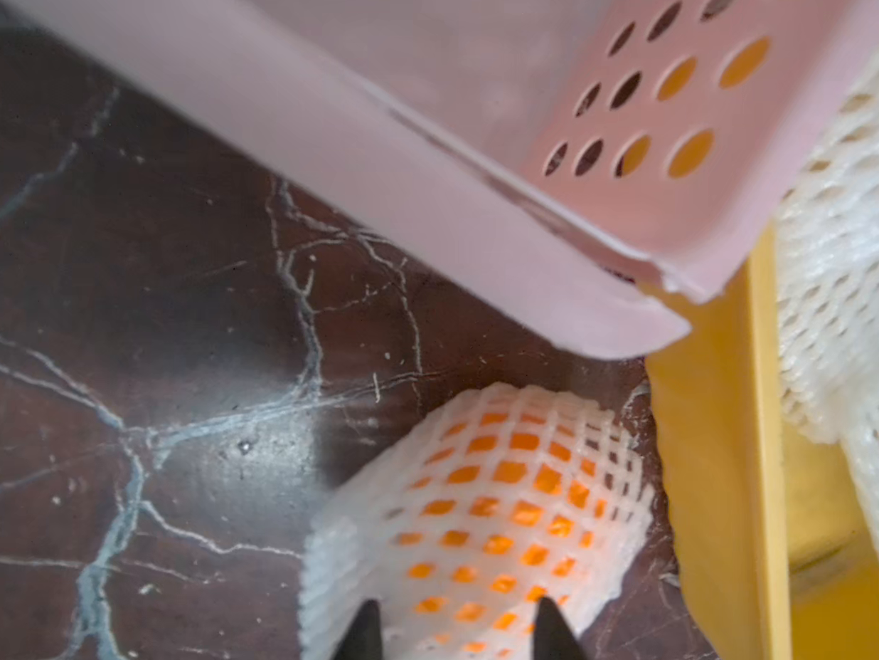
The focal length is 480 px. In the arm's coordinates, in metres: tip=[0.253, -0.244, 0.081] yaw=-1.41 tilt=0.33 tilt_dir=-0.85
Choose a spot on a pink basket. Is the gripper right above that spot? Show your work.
Pink basket: at (338, 38)
Going straight down, the gripper lands at: (451, 601)
Gap right in the picture ≈ -0.013 m
Gap up in the picture ≈ 0.109 m
Picture right, in the arm's axes = (cos(yaw), sin(yaw)) = (cos(-1.41), sin(-1.41)) = (0.160, -0.987)
Picture up, in the arm's axes = (-sin(yaw), cos(yaw)) = (0.987, 0.160)
Move = gap right × picture right + gap up × picture up = -0.013 × (0.160, -0.987) + 0.109 × (0.987, 0.160) = (0.106, 0.030) m
Goal = tip + move = (0.253, -0.244) + (0.106, 0.030) = (0.359, -0.214) m
Length of the move = √(0.106² + 0.030²) = 0.110 m
Lined up (within 0.02 m)? 0.110 ≥ 0.02, so no
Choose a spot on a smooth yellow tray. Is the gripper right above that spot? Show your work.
Smooth yellow tray: at (783, 582)
Going straight down, the gripper lands at: (451, 601)
Gap right in the picture ≈ 0.082 m
Gap up in the picture ≈ -0.010 m, ignoring height (the point only appears above the landing spot because of the viewpoint)
Picture right, in the arm's axes = (cos(yaw), sin(yaw)) = (cos(-1.41), sin(-1.41)) = (0.160, -0.987)
Picture up, in the arm's axes = (-sin(yaw), cos(yaw)) = (0.987, 0.160)
Move = gap right × picture right + gap up × picture up = 0.082 × (0.160, -0.987) + (-0.010) × (0.987, 0.160) = (0.003, -0.083) m
Goal = tip + move = (0.253, -0.244) + (0.003, -0.083) = (0.256, -0.327) m
Length of the move = √(0.003² + (-0.083)²) = 0.083 m
Lined up (within 0.02 m)? 0.083 ≥ 0.02, so no
